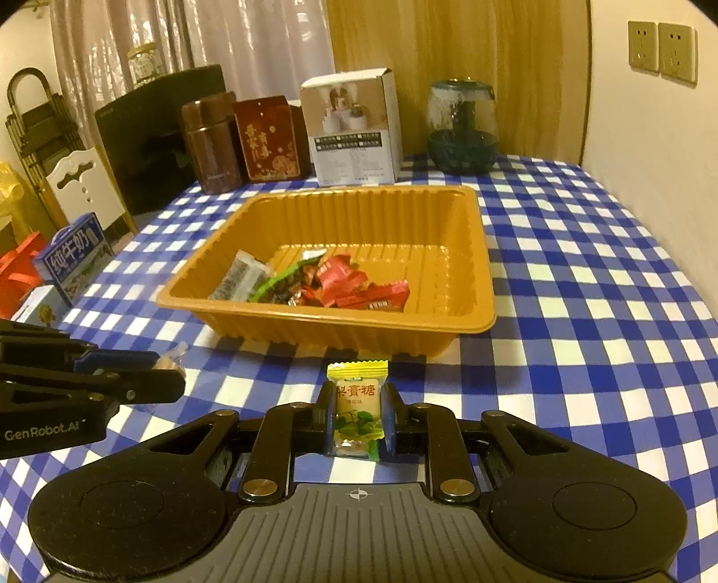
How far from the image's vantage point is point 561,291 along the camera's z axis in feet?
0.973

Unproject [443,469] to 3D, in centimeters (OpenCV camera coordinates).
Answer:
(1.7, 3.3, 6.2)

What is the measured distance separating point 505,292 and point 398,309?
0.136m

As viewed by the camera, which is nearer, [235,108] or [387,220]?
[387,220]

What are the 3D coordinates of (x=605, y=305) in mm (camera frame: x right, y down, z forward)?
(250, -5, 275)

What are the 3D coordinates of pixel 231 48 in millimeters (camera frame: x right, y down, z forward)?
(-584, -1205, 1115)

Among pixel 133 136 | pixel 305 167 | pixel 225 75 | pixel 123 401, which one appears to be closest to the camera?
pixel 123 401

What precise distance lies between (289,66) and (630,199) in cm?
142.8

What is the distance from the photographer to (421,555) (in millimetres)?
40

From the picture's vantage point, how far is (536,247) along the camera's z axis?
35.4cm

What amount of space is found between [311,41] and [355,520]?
62.22 inches

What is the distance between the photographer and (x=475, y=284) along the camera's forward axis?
22.1 cm

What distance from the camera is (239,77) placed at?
121.3cm

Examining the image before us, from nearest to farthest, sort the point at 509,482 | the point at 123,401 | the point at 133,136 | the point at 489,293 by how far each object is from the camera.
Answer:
the point at 509,482
the point at 123,401
the point at 489,293
the point at 133,136

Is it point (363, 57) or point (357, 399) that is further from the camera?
point (363, 57)

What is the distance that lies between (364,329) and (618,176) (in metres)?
0.559

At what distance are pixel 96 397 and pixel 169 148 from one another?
86.1cm

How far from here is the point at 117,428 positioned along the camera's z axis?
23.0 centimetres

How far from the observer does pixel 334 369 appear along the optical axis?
0.512 ft

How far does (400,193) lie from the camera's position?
0.352 metres

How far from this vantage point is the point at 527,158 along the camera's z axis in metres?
0.580

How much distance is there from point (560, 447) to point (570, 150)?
72.6 centimetres

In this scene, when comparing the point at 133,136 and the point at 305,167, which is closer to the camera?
the point at 305,167
